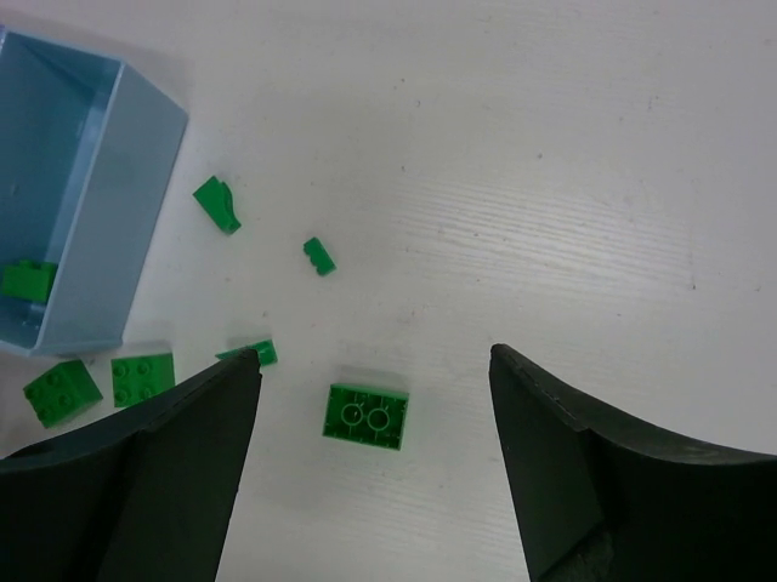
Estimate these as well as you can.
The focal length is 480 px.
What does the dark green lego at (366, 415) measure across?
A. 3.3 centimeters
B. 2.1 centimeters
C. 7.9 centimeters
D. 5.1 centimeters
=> A.
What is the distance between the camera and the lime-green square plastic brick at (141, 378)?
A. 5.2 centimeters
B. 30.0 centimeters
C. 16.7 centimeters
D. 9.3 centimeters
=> B.
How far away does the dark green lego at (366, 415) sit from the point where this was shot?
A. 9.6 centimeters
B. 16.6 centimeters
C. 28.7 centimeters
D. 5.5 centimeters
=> C.
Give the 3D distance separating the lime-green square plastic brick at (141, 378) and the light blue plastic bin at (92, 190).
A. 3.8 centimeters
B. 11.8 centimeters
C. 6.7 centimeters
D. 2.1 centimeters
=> B.
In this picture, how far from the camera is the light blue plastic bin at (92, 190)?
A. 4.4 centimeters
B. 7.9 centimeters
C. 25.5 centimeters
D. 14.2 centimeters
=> C.
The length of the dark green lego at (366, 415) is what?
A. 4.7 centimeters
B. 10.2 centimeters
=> A.
